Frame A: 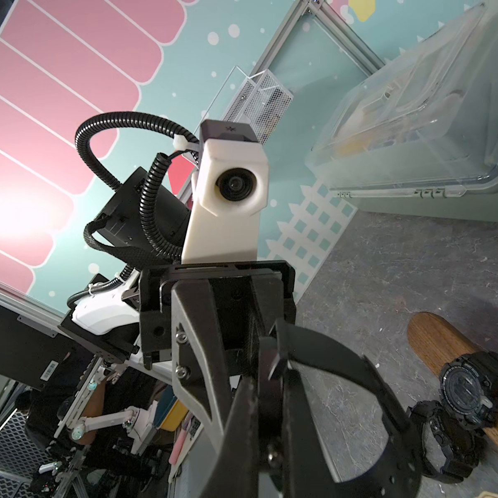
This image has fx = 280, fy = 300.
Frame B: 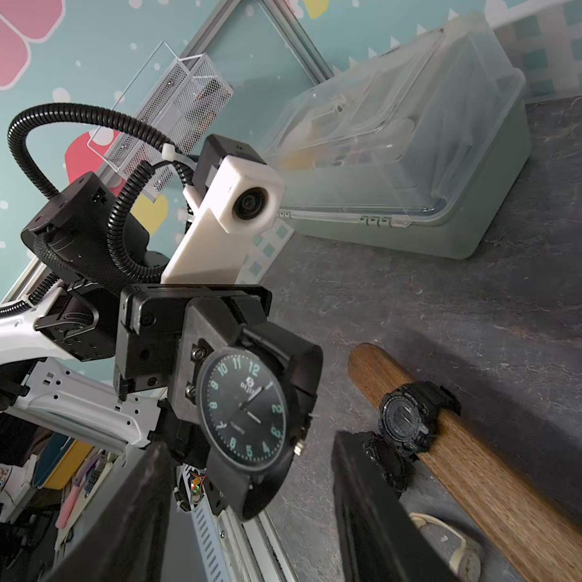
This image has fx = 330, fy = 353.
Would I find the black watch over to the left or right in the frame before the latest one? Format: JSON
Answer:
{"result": "right"}
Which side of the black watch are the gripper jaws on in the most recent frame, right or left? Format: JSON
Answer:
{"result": "left"}
